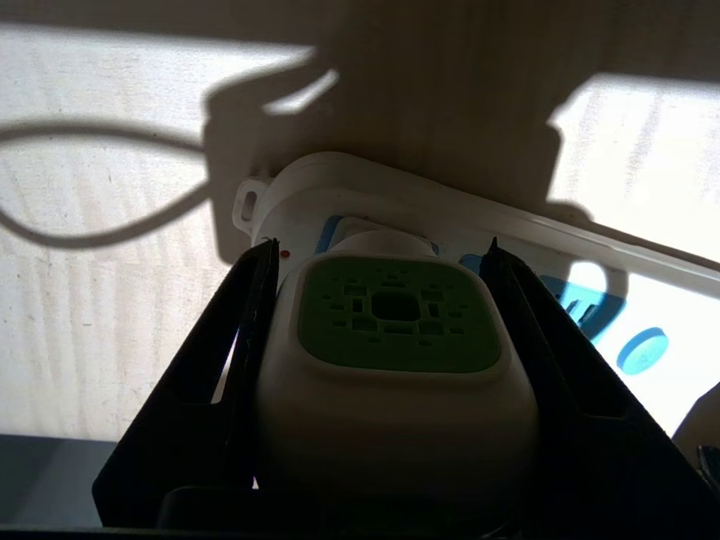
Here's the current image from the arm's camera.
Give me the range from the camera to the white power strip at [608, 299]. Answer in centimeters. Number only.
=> 17.2
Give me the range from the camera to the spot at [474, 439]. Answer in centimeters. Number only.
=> 8.0
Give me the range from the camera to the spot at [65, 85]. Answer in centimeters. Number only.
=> 15.2
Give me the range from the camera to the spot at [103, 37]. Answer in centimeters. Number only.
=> 14.6
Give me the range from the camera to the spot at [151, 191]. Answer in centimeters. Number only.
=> 17.2
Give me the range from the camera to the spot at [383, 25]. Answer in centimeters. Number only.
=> 14.7
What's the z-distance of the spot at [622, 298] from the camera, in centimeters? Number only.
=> 17.1
